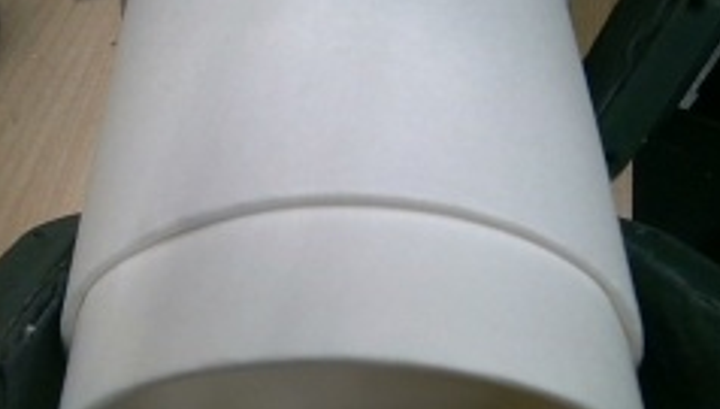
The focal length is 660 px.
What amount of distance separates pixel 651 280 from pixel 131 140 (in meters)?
0.063

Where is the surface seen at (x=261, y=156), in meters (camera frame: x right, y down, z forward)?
(-0.009, -0.004, 0.060)

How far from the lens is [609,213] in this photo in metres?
0.074

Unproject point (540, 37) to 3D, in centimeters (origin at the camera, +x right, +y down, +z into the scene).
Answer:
(2.0, -1.9, 7.8)

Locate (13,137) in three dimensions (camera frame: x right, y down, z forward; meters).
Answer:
(-0.101, -0.020, 0.180)

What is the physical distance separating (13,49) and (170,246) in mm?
171

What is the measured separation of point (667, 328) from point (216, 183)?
56mm

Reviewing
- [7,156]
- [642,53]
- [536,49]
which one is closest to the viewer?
[536,49]

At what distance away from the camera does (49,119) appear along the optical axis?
18.6cm

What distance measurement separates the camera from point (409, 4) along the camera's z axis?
69mm

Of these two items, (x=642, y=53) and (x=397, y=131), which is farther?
(x=642, y=53)

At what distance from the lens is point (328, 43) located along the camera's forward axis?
6.6cm

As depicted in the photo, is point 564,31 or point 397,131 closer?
point 397,131

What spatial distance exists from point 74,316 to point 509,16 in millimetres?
57

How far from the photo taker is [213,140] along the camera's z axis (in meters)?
0.062

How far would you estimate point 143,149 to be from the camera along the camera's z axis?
0.066m

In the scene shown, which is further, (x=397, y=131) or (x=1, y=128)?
(x=1, y=128)

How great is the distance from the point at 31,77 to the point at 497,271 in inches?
7.07

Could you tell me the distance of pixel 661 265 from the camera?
8.4cm

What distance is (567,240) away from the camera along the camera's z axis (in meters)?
0.064

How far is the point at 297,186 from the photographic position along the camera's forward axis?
58 millimetres

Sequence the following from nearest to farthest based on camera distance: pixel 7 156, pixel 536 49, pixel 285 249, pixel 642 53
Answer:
pixel 285 249 < pixel 536 49 < pixel 642 53 < pixel 7 156
